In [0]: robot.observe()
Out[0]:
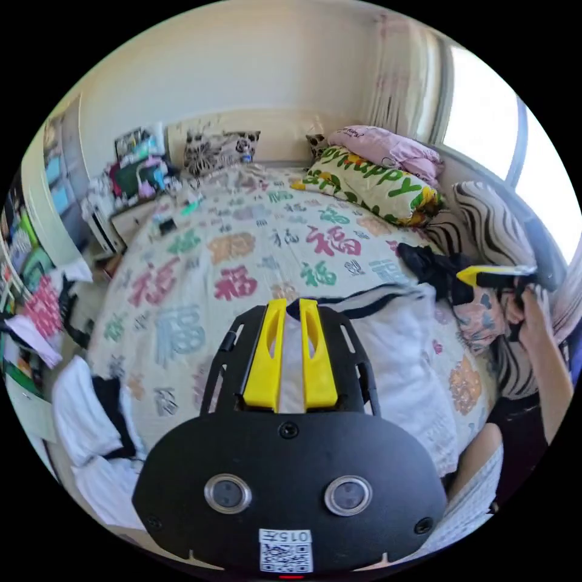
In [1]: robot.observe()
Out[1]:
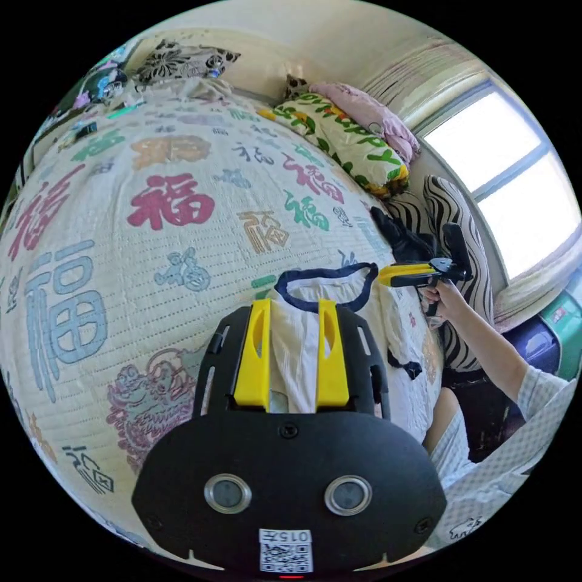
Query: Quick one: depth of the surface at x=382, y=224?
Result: ~25.8 inches
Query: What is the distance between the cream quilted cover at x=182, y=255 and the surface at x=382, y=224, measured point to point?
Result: ~29.9 inches
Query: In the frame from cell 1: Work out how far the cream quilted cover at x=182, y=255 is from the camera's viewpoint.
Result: ~8.1 inches
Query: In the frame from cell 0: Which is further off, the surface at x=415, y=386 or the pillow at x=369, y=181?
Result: the pillow at x=369, y=181
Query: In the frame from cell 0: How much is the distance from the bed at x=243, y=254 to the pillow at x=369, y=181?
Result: ~40.6 inches
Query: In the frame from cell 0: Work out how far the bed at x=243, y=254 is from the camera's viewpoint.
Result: ~26.3 inches
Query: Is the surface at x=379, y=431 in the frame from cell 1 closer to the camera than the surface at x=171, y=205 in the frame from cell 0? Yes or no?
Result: yes
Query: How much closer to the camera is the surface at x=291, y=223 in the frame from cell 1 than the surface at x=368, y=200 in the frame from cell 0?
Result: 26.2 inches
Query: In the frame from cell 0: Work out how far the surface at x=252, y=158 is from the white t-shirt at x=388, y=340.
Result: ~74.5 inches
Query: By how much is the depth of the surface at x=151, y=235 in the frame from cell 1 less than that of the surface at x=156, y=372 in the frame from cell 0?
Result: 6.8 inches
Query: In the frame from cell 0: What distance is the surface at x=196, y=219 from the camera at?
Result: ~34.0 inches
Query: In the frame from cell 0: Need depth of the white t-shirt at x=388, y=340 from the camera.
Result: ~18.6 inches
